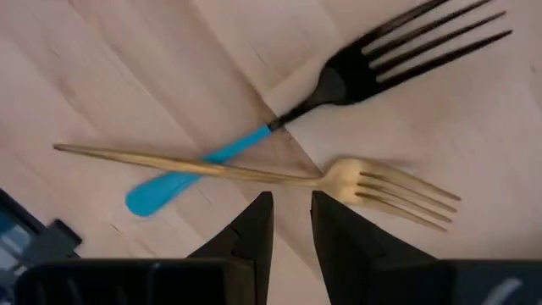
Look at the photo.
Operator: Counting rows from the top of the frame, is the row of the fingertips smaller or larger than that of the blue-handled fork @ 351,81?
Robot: The row number is larger for the fingertips.
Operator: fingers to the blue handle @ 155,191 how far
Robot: It's 0.095 meters.
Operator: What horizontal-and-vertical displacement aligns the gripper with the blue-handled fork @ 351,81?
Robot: Approximately 0.025 meters to the right and 0.043 meters up.
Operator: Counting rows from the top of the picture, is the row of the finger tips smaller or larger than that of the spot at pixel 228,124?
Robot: The row number is larger for the finger tips.
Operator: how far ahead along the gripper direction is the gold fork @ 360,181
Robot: Close to 0.028 meters.
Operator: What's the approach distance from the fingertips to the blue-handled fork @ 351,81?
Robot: About 0.028 meters along the axis.
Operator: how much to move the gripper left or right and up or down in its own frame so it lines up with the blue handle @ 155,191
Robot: To center the blue handle @ 155,191 on the tool axis, the gripper moves 0.078 meters to the left and 0.023 meters down.
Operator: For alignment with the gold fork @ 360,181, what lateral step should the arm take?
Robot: 0.035 meters to the right or so.
